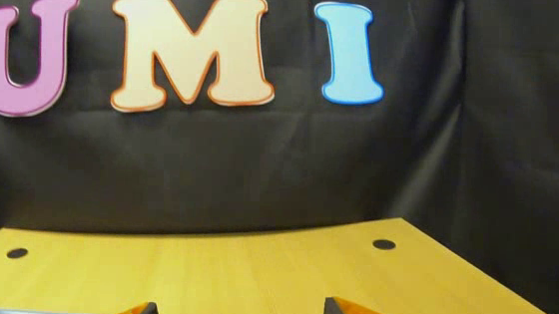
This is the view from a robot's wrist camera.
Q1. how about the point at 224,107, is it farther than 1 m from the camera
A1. no

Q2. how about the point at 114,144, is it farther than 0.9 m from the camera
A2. no

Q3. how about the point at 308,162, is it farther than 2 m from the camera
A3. no

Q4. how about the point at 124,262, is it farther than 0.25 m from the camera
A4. yes

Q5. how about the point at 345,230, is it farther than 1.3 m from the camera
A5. no

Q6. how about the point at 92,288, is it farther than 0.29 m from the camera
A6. yes

